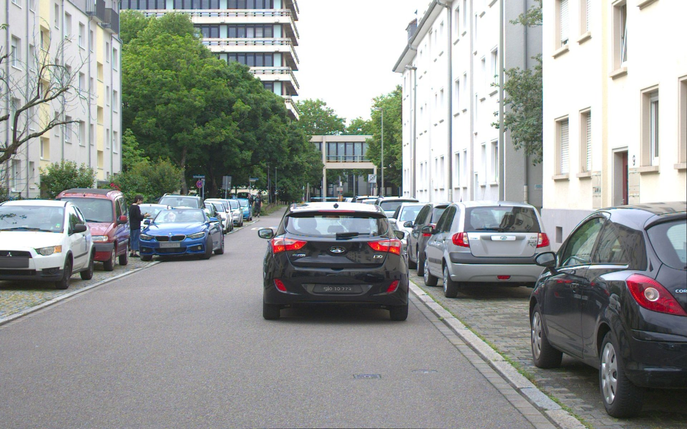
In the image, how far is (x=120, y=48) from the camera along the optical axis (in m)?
79.8

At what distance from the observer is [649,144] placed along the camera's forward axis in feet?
75.5

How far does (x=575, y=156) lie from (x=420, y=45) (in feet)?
131

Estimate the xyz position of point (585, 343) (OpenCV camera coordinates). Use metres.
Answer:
(1.91, 1.03, 9.59)

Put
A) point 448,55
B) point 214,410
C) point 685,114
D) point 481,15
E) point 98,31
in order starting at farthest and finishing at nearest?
point 98,31, point 448,55, point 481,15, point 685,114, point 214,410

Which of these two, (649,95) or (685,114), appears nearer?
(685,114)

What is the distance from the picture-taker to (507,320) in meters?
15.7

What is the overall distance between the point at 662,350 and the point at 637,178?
17959mm

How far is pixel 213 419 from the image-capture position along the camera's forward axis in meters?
8.51

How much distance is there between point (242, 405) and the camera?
909cm

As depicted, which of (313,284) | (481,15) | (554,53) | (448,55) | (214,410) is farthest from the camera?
(448,55)

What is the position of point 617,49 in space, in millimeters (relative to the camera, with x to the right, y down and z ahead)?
(5837, -3373, 25888)

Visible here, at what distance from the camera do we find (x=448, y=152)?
58.4m

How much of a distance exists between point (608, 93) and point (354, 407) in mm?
18558

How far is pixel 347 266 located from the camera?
557 inches

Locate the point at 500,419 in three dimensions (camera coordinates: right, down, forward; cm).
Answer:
(110, 144, 849)

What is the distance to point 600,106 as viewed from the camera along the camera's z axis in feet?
88.7

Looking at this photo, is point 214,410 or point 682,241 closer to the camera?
point 682,241

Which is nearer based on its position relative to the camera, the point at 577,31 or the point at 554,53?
the point at 577,31

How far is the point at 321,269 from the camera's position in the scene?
1423 cm

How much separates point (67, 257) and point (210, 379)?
429 inches

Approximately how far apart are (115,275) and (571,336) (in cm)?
1734

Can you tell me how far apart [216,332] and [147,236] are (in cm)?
1952
